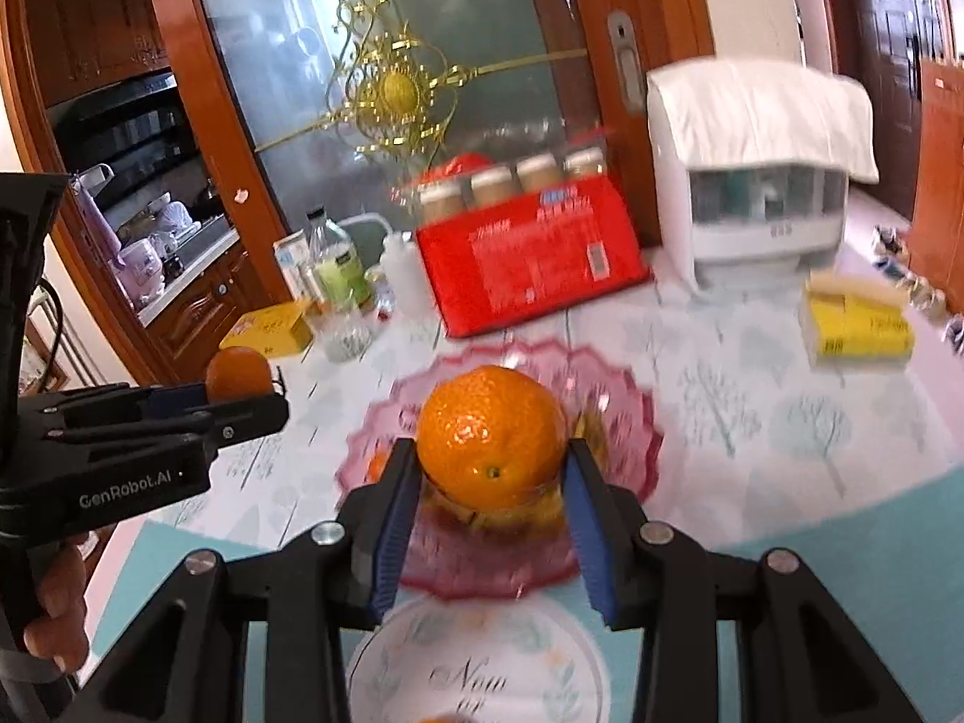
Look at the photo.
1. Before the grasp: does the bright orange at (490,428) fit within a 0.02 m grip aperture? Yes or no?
no
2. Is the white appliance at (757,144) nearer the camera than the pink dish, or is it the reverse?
the pink dish
